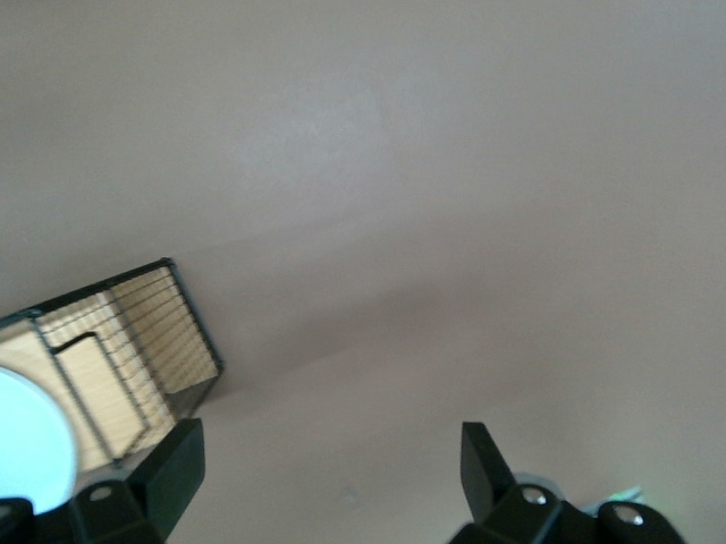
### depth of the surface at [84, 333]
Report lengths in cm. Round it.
34 cm

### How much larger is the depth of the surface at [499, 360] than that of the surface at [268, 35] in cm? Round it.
9 cm

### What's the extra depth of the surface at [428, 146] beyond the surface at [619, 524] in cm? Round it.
43 cm

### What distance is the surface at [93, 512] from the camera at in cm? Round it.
10 cm

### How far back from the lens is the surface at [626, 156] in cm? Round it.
54 cm

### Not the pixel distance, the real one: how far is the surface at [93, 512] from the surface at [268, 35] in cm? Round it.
51 cm

